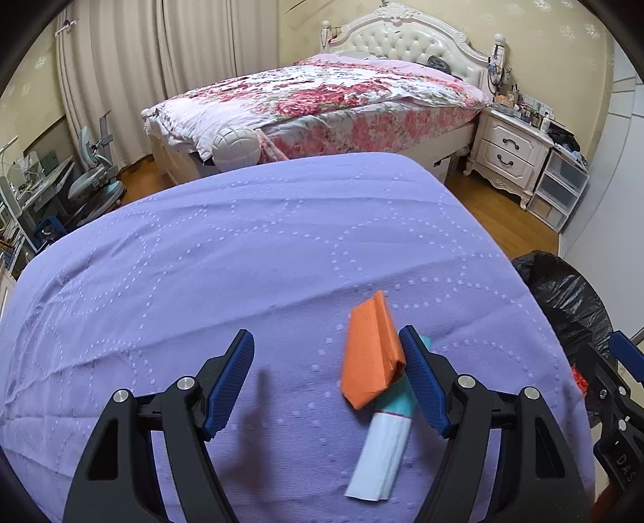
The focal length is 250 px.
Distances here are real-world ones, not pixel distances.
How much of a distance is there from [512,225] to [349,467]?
62.47 inches

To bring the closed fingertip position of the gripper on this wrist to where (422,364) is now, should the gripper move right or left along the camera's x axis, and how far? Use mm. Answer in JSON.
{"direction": "right", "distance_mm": 38}

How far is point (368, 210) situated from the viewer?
0.673ft

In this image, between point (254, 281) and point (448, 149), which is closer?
point (254, 281)

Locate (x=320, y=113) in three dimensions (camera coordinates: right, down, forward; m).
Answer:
(-0.011, -0.371, 0.501)

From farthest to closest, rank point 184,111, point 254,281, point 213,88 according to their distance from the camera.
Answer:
1. point 213,88
2. point 184,111
3. point 254,281

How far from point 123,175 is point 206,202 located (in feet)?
8.935

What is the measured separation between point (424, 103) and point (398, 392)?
0.999 m

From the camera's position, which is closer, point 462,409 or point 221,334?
point 462,409

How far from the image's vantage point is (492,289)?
0.487 feet

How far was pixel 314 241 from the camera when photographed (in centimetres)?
18.3

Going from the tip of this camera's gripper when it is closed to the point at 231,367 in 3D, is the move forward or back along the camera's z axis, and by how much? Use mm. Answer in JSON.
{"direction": "back", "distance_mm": 44}

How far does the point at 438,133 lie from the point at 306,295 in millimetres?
1134

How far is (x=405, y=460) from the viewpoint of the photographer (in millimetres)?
89

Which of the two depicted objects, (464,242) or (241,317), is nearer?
(241,317)

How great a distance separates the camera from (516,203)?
1.309 meters

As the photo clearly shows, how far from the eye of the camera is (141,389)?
0.109 meters

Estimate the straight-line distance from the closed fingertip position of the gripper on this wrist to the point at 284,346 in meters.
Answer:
0.024

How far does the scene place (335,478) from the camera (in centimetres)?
8.6

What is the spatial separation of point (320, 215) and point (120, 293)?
18.7cm

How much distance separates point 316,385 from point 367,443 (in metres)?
0.040

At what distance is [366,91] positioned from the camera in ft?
1.968

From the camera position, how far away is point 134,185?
1.667 m

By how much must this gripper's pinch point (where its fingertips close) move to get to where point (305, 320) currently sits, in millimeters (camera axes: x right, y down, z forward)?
(-12, -5, 12)

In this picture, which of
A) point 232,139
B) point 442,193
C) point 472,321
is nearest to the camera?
point 472,321

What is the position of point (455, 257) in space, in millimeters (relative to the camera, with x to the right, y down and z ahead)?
(98, -10, 169)

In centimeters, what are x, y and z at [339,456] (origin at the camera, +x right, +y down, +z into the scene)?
(0.7, 8.9, 9.3)
